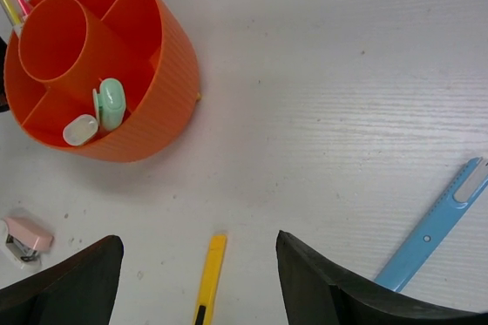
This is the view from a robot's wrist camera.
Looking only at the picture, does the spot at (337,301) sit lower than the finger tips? Yes.
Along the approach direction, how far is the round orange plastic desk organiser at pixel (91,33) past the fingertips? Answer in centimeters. Something like 14.9 cm.
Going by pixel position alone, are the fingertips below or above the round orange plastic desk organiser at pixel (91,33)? In the image, the fingertips are below the round orange plastic desk organiser at pixel (91,33).
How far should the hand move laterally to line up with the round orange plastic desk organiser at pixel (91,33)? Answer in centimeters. Just about 7.4 cm left.
